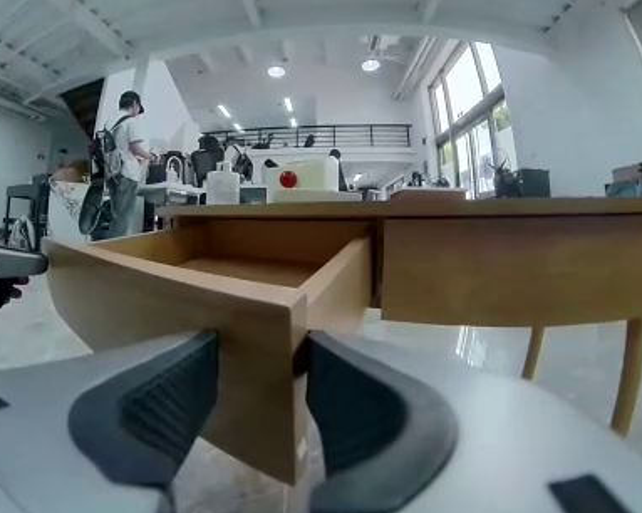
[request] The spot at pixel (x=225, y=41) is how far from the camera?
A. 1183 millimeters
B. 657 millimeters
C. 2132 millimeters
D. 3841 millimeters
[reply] C
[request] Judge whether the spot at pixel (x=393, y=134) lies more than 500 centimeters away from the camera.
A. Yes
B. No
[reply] A
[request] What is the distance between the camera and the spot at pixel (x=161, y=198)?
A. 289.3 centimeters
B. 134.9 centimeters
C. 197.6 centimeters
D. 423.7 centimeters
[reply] C
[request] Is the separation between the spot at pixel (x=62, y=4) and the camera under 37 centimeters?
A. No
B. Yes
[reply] A
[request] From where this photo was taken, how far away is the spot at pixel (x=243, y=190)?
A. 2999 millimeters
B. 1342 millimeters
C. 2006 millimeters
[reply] C
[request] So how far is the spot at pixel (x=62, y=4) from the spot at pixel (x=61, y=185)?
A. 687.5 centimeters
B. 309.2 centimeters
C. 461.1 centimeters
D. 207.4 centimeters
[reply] D
